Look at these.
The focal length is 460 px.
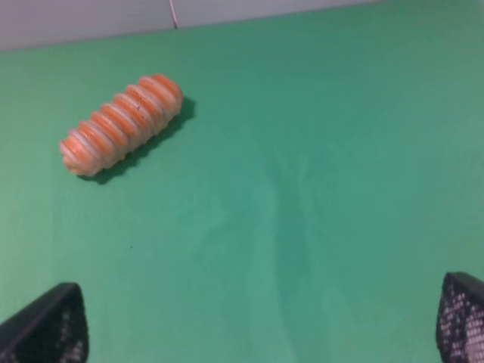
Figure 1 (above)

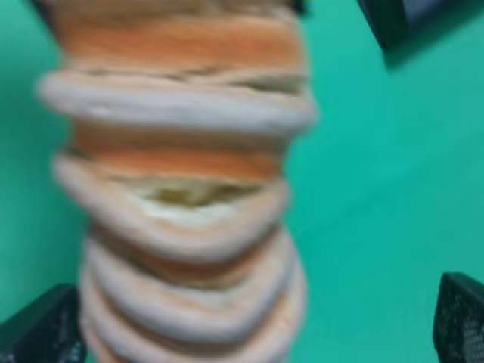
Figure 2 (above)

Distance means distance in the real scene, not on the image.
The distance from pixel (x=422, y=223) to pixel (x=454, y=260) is 36 mm.
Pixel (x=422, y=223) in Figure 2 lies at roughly 334 mm from the camera.
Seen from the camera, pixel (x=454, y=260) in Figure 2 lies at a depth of 337 mm.
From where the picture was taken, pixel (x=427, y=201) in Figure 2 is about 334 mm away.
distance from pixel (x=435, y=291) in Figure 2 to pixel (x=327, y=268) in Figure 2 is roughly 82 mm
